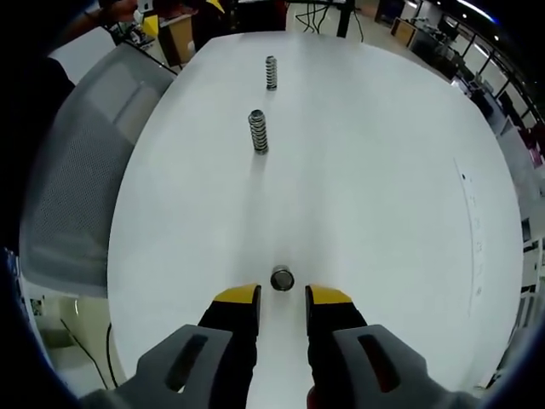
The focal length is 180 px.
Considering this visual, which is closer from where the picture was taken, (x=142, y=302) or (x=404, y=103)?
(x=142, y=302)

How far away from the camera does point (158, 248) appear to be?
16.7 cm

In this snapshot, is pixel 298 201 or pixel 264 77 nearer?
pixel 298 201

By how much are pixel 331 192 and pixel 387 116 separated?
18.4cm

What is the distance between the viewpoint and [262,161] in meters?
0.197

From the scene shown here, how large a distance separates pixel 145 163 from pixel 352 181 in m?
0.277

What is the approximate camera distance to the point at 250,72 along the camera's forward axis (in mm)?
255

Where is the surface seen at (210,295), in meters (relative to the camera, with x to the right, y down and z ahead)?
(-0.068, 0.086, 0.155)

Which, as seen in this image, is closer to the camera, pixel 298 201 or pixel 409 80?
pixel 298 201

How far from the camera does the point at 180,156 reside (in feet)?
0.661

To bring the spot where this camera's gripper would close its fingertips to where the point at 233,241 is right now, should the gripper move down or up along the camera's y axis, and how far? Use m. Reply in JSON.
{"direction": "up", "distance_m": 0.029}

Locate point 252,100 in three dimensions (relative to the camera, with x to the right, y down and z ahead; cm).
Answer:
(-3.9, -15.7, 22.9)

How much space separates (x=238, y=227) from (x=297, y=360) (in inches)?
6.01

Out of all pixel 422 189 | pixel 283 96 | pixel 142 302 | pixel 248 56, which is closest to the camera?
pixel 142 302

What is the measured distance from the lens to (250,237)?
6.78 inches

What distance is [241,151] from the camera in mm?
201

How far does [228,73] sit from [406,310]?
45.5 cm

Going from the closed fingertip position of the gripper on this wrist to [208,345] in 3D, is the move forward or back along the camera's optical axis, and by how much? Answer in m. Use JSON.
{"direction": "back", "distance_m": 0.079}

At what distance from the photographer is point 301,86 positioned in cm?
24.0

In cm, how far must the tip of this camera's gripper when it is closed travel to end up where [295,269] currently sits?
4.0

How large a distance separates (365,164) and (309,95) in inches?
5.33

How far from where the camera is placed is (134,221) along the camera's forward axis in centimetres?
17.6

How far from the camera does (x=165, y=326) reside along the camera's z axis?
140 millimetres

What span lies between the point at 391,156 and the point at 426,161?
0.248 ft

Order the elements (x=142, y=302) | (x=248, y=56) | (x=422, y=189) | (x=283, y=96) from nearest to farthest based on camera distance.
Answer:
(x=142, y=302), (x=422, y=189), (x=283, y=96), (x=248, y=56)

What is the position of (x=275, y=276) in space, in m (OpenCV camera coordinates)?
(-0.002, 0.043, 0.109)

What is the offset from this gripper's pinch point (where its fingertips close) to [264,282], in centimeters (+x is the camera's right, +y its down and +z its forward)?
(-1.8, 0.8, 3.4)
